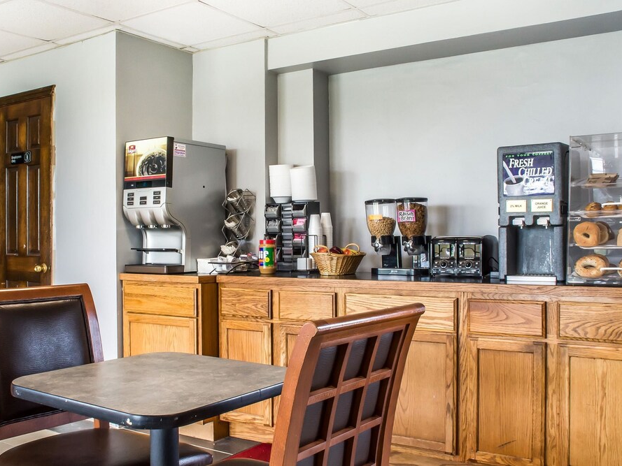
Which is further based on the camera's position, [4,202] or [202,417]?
[4,202]

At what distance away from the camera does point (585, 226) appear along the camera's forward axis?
305 cm

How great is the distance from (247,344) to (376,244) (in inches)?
38.8

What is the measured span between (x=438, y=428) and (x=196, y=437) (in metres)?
1.56

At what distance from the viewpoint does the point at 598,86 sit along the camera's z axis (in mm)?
3620

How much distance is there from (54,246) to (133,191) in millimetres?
902

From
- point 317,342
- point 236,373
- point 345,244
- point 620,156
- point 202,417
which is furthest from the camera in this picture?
point 345,244

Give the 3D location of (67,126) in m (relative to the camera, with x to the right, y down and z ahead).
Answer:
(-1.74, -0.76, 4.61)

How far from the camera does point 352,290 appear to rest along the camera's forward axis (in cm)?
351

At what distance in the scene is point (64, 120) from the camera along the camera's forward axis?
4.63 metres

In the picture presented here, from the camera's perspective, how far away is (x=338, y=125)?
4.58 meters

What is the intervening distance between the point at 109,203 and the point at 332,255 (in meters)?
1.62

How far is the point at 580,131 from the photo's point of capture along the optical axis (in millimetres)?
3676

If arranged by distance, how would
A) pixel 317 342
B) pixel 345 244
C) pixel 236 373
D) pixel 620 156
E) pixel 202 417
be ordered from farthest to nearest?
pixel 345 244
pixel 620 156
pixel 236 373
pixel 202 417
pixel 317 342

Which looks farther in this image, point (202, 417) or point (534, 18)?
point (534, 18)

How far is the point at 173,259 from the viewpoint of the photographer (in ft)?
14.0

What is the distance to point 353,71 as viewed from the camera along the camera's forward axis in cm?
450

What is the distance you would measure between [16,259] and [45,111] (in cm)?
116

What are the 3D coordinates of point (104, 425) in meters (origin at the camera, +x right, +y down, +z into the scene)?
(-0.78, 0.73, 2.44)

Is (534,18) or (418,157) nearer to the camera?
(534,18)

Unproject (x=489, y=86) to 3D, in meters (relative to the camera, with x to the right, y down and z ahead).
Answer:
(1.10, -0.91, 3.96)

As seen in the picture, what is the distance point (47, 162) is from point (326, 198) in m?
2.06

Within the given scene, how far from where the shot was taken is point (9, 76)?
16.5ft
